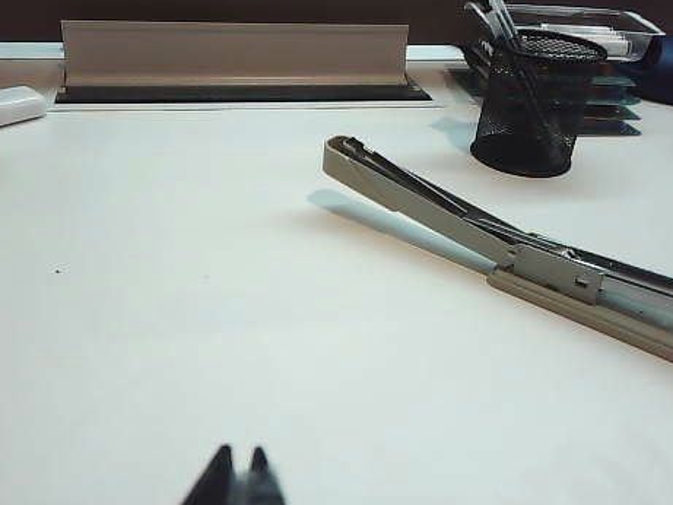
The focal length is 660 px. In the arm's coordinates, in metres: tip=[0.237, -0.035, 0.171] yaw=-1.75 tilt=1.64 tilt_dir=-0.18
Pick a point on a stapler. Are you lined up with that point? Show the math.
Stapler: pixel (555, 272)
Where the gripper would land if lowered vertically: below the picture
Gap right in the picture ≈ 0.153 m
Gap up in the picture ≈ 0.261 m
Picture right, in the arm's axes = (cos(yaw), sin(yaw)) = (cos(-1.75), sin(-1.75)) = (-0.178, -0.984)
Picture up, in the arm's axes = (-sin(yaw), cos(yaw)) = (0.984, -0.178)
Move = gap right × picture right + gap up × picture up = 0.153 × (-0.178, -0.984) + 0.261 × (0.984, -0.178) = (0.230, -0.197) m
Target = tip + move = (0.237, -0.035) + (0.230, -0.197) = (0.467, -0.232) m
Distance to move = √(0.230² + (-0.197)²) = 0.303 m
Lined up (within 0.02 m)? 0.303 ≥ 0.02, so no
